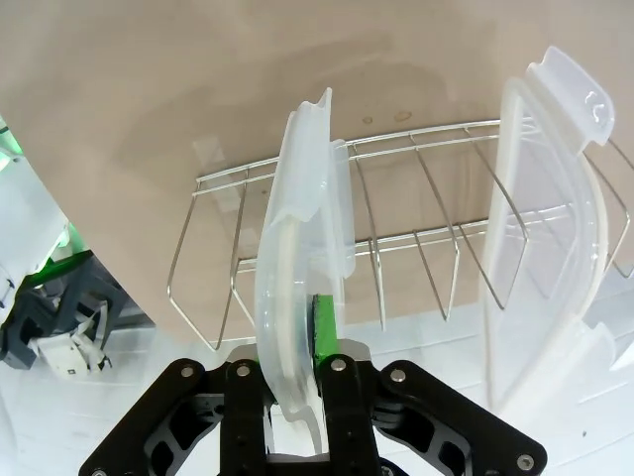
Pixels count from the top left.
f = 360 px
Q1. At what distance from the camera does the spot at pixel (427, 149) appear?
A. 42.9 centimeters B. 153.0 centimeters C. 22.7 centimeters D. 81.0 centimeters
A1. C

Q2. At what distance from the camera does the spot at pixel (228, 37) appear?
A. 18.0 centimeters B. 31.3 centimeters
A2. A

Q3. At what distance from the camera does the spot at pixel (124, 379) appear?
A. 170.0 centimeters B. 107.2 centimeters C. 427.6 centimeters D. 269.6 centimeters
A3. A

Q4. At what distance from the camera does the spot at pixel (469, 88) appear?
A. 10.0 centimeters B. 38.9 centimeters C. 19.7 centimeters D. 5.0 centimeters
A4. C

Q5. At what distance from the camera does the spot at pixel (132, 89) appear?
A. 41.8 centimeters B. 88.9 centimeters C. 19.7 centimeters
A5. C

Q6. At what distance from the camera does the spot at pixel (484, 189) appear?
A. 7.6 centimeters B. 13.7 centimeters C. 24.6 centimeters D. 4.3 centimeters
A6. C

